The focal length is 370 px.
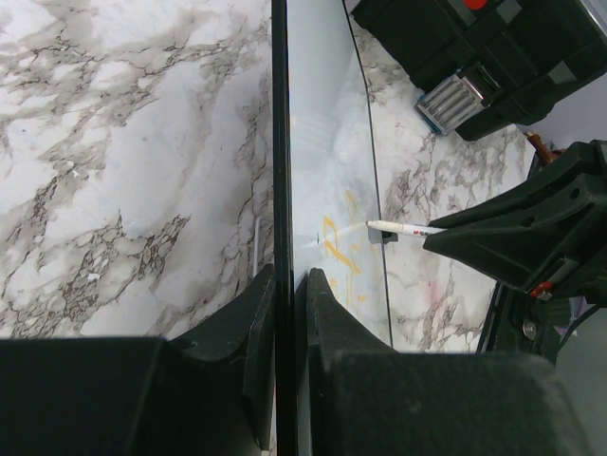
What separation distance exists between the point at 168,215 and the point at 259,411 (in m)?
0.266

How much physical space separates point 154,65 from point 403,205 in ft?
1.069

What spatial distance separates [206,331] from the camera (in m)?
0.084

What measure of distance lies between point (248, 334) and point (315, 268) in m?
0.067

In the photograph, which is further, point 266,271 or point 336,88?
point 336,88

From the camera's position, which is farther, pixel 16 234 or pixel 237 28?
pixel 237 28

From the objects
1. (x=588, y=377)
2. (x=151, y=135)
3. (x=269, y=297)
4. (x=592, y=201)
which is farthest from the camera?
(x=588, y=377)

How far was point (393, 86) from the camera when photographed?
1.757 feet

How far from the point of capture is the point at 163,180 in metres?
0.333

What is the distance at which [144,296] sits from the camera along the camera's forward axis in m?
0.301

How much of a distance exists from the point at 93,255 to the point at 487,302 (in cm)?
48.3

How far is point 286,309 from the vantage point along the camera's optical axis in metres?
0.121

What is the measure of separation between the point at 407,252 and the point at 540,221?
229 mm

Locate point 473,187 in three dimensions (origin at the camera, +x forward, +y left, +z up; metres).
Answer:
(0.568, -0.258, 0.069)

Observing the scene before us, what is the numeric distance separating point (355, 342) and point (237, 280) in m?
0.274

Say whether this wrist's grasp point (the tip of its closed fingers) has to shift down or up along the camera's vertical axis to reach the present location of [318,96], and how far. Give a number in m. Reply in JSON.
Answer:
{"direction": "up", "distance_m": 0.090}

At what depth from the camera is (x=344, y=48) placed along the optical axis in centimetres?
30.2

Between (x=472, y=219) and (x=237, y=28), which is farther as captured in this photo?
(x=237, y=28)

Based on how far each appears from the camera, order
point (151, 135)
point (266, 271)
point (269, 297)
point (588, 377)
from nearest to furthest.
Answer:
point (269, 297), point (266, 271), point (151, 135), point (588, 377)

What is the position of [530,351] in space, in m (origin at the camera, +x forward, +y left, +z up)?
(0.523, -0.320, -0.168)

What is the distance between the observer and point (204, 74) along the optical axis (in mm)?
382

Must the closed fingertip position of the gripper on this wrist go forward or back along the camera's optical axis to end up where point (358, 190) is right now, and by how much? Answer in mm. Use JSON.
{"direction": "forward", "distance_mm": 144}

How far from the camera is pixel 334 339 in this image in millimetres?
82

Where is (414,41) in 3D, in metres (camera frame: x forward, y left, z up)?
(0.509, -0.150, 0.264)

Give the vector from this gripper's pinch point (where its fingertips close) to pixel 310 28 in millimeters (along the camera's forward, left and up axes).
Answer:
(46, -9, 126)

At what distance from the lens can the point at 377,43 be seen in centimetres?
54.4

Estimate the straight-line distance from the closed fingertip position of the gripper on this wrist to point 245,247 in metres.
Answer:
0.212
